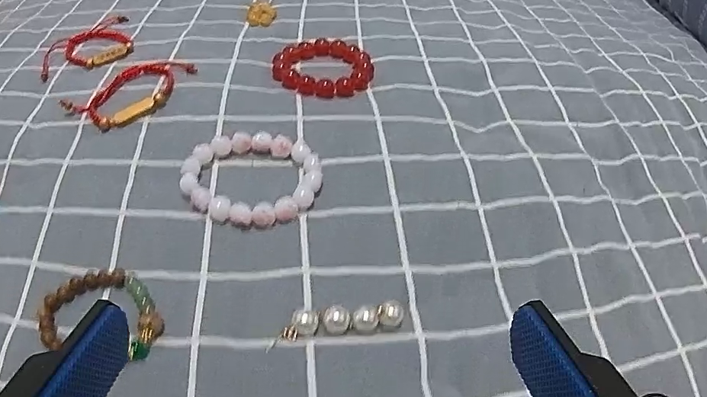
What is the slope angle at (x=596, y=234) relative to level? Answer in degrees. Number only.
0
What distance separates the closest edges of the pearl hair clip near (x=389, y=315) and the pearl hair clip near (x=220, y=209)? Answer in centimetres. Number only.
5.4
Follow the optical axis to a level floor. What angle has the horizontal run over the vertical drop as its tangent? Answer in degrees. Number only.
42
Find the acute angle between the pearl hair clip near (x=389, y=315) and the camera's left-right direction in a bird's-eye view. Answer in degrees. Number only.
11
